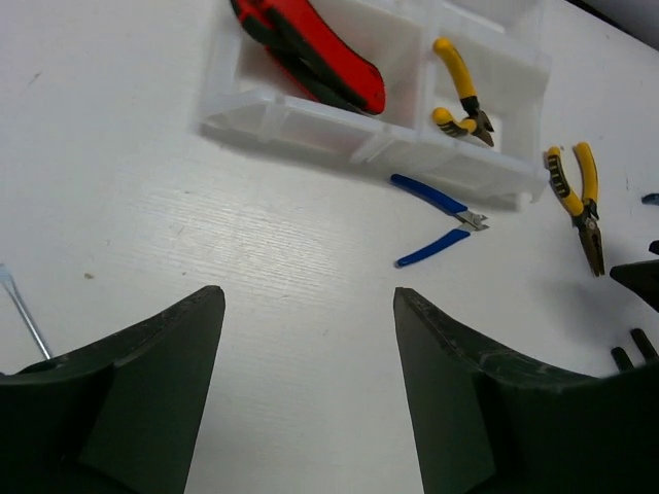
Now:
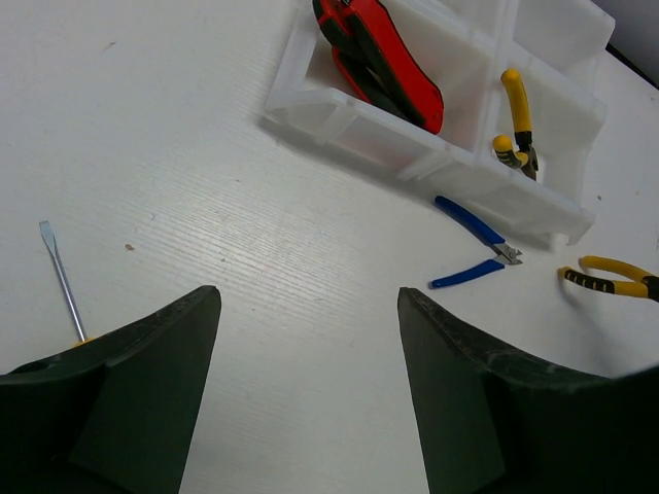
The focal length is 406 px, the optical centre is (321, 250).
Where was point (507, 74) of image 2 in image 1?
[438, 44]
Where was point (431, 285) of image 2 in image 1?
[398, 264]
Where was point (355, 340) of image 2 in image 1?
[328, 329]
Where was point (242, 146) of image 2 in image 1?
[186, 157]
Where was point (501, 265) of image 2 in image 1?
[467, 232]
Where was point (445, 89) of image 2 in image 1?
[383, 65]
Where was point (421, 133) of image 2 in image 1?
[358, 118]
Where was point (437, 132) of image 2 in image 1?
[380, 111]
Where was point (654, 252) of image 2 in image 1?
[624, 194]
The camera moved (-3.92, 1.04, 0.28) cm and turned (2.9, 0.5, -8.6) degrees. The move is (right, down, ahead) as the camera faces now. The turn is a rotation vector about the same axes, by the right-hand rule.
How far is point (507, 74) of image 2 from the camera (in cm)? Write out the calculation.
In image 1: (438, 44)
Lens distortion: small
Corrected for the turn = (438, 44) rotated by (-2.9, -0.5, 8.6) degrees = (459, 88)
Disparity in x = 459 - 507 = -48 px
Pixels from centre = 459 - 321 = 138 px
Depth = (focal length × move right - pixels from centre × move ahead) / disparity = (406 × (-3.92) - 138 × 0.28) / (-48) = (-1591.52 - 38.64) / (-48) = -1630.16 / (-48) = 34.0 cm
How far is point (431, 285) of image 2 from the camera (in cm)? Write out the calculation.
In image 1: (398, 264)
Lens distortion: small
Corrected for the turn = (398, 264) rotated by (-2.9, -0.5, 8.6) degrees = (390, 296)
Disparity in x = 390 - 431 = -41 px
Pixels from centre = 390 - 321 = 69 px
Depth = (focal length × move right - pixels from centre × move ahead) / disparity = (406 × (-3.92) - 69 × 0.28) / (-41) = (-1591.52 - 19.32) / (-41) = -1610.84 / (-41) = 39.3 cm
